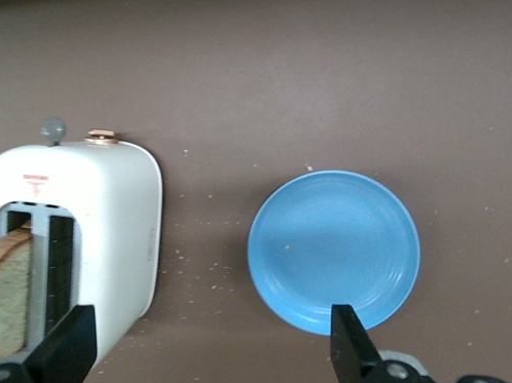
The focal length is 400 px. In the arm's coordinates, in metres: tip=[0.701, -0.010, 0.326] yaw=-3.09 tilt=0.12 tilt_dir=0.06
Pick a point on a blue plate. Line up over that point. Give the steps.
Blue plate: at (334, 251)
Where the gripper would land: (264, 188)
Gap right in the image ≈ 0.084 m
Gap up in the image ≈ -0.074 m
Image right, in the arm's axes = (cos(yaw), sin(yaw)) = (cos(-3.09), sin(-3.09)) = (-0.999, -0.052)
Image up, in the arm's axes = (-sin(yaw), cos(yaw)) = (0.052, -0.999)
Move = gap right × image right + gap up × image up = 0.084 × (-0.999, -0.052) + (-0.074) × (0.052, -0.999) = (-0.088, 0.070) m
Target = tip + move = (0.701, -0.010) + (-0.088, 0.070) = (0.613, 0.060) m
Length of the move = √((-0.088)² + 0.070²) = 0.112 m
Lined up before the move (within 0.02 m)? 0.112 ≥ 0.02, so no
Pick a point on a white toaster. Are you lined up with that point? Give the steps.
White toaster: at (112, 229)
Where the gripper would land: (264, 188)
Gap right in the image ≈ -0.129 m
Gap up in the image ≈ -0.014 m
Image right, in the arm's axes = (cos(yaw), sin(yaw)) = (cos(-3.09), sin(-3.09)) = (-0.999, -0.052)
Image up, in the arm's axes = (-sin(yaw), cos(yaw)) = (0.052, -0.999)
Move = gap right × image right + gap up × image up = -0.129 × (-0.999, -0.052) + (-0.014) × (0.052, -0.999) = (0.128, 0.021) m
Target = tip + move = (0.701, -0.010) + (0.128, 0.021) = (0.829, 0.011) m
Length of the move = √(0.128² + 0.021²) = 0.130 m
Lined up (within 0.02 m)? 0.130 ≥ 0.02, so no
